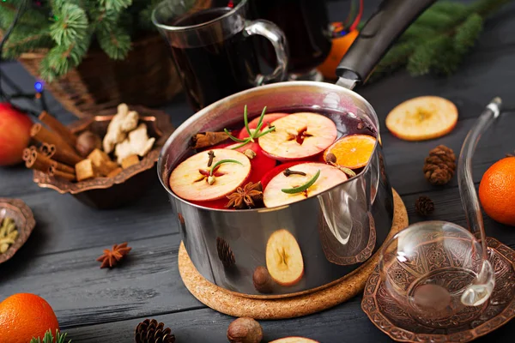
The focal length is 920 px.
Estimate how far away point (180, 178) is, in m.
0.82
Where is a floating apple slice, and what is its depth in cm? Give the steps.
Pixel: (299, 180)
Endpoints: (263, 196), (342, 171)
Apparent size = sqrt((342 - 263)^2 + (196 - 171)^2) = 83 px
Real size ≈ 7.0 cm
Depth = focal length * real size / apparent size = 920 * 7.0 / 83 = 77.6 cm
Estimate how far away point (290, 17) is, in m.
1.01
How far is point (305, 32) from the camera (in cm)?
101.8
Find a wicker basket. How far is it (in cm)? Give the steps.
Pixel: (113, 79)
Endpoints: (36, 77), (175, 72)
Apparent size = sqrt((175 - 36)^2 + (77 - 72)^2) = 139 px
Real size ≈ 16.3 cm
Depth = focal length * real size / apparent size = 920 * 16.3 / 139 = 107.9 cm
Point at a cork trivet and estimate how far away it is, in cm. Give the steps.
Pixel: (292, 302)
Endpoints: (199, 300), (407, 225)
Apparent size = sqrt((407 - 199)^2 + (300 - 225)^2) = 221 px
Real size ≈ 19.0 cm
Depth = focal length * real size / apparent size = 920 * 19.0 / 221 = 79.1 cm
